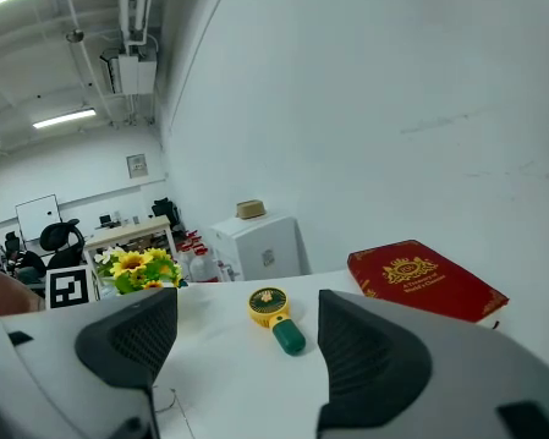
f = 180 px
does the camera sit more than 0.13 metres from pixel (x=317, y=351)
Yes.
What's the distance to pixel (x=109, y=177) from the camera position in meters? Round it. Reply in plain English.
Somewhere near 3.3 metres.
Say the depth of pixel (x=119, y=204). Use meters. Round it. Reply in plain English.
I'd say 3.6 metres.
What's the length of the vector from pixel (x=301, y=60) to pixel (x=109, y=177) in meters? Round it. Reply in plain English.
4.9 metres or so.
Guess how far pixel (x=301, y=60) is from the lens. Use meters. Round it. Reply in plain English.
That's 0.5 metres.
